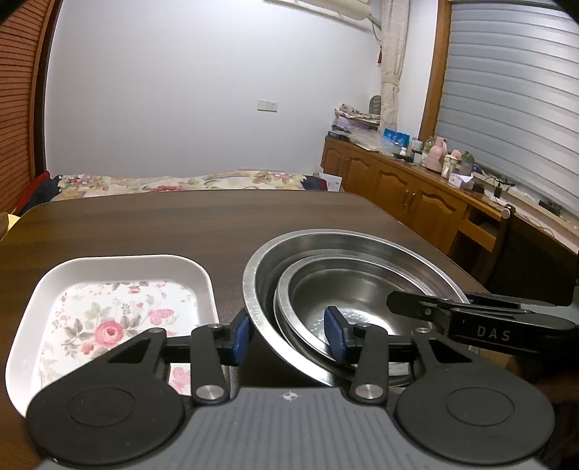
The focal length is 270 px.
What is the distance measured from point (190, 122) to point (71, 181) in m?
1.116

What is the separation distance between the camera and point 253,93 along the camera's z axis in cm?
190.2

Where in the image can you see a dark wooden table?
(181, 224)

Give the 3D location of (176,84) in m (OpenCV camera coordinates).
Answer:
(-0.877, -1.282, 1.633)

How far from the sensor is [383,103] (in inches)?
76.77

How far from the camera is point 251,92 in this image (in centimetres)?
189.0

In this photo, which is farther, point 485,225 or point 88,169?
point 88,169

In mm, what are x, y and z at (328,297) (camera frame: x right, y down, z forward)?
(30, 38, 223)

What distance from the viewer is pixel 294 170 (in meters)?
2.408

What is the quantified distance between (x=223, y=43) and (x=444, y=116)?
1.788 m

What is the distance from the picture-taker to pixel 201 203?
41.4 centimetres

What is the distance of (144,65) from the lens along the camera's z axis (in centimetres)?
143.6

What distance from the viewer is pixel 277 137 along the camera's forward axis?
218.5 centimetres

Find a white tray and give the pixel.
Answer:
(119, 264)

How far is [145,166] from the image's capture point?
187.6 centimetres

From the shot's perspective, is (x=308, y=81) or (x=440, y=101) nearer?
(x=440, y=101)

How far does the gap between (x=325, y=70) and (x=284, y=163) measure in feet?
3.139

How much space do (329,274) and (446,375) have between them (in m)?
0.166

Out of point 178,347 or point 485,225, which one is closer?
point 178,347

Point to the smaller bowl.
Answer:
[347,307]

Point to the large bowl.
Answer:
(326, 242)
